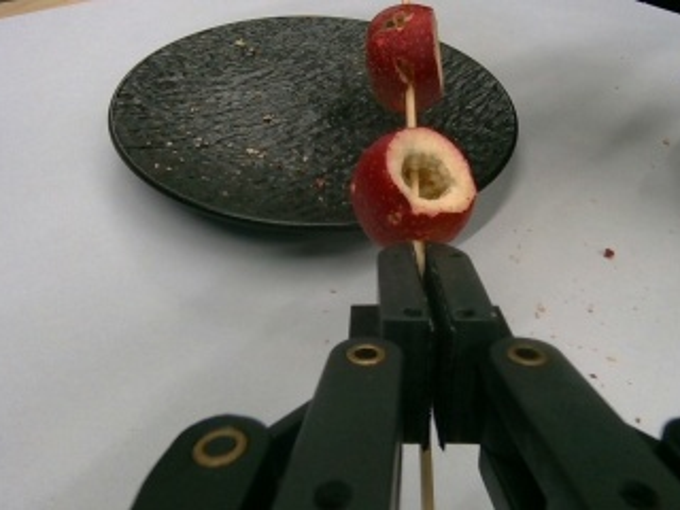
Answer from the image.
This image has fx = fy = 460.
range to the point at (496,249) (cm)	20.5
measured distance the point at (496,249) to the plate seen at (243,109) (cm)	15.4
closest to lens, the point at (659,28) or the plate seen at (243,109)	plate seen at (243,109)
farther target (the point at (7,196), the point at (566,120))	point at (566,120)
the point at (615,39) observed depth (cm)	37.1
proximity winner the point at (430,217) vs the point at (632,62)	point at (430,217)
